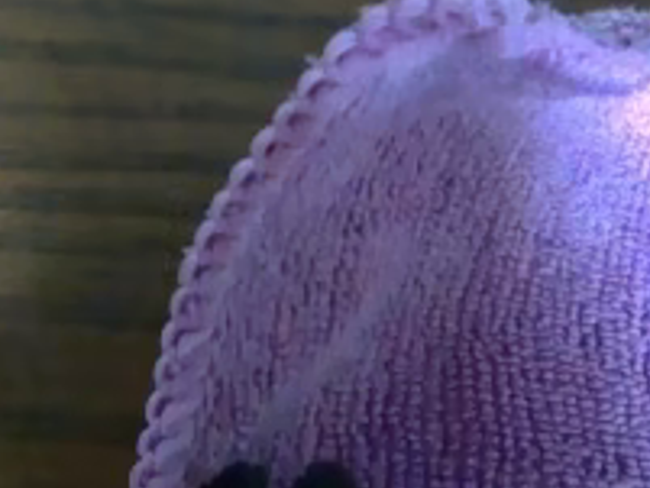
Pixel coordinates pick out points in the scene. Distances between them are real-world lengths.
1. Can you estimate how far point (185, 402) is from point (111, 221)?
0.020 meters
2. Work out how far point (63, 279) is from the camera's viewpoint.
0.105 meters
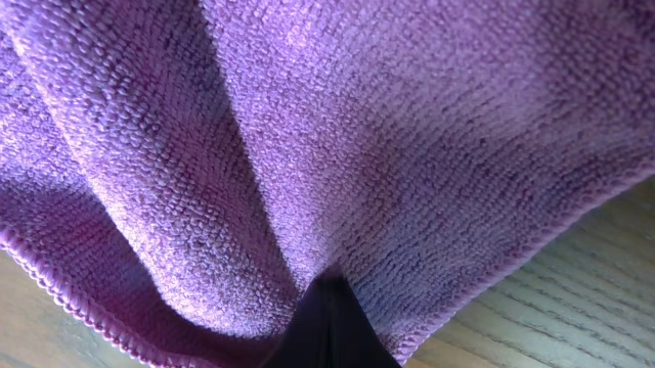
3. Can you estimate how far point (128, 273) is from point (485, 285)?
0.098 meters
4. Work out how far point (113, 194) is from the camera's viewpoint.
0.082 meters
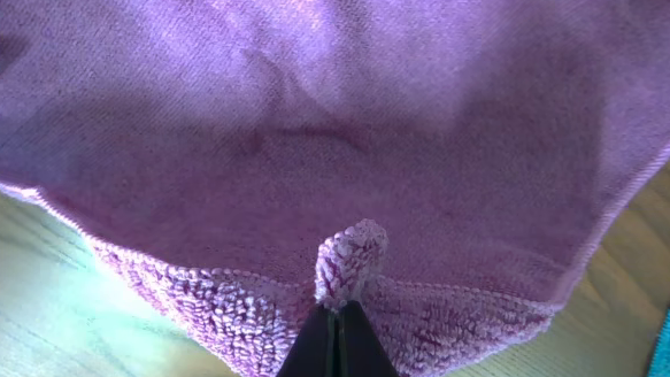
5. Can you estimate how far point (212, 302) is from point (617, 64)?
0.204 meters
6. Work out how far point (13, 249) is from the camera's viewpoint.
0.227 meters
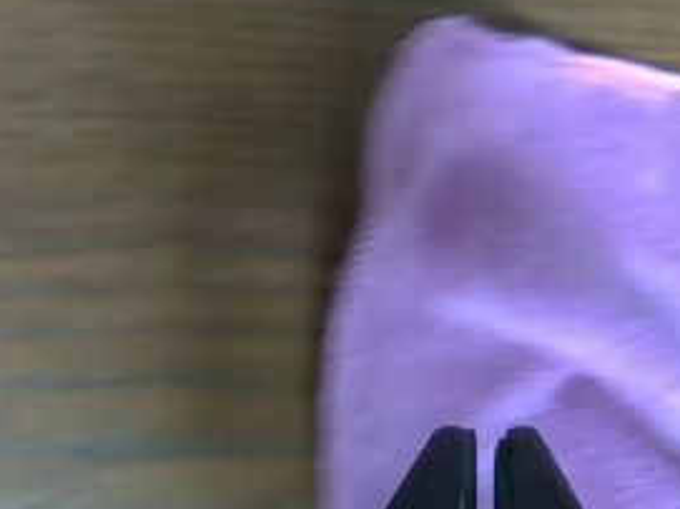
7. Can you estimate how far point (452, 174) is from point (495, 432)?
0.070 meters
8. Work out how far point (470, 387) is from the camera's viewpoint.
0.217 meters
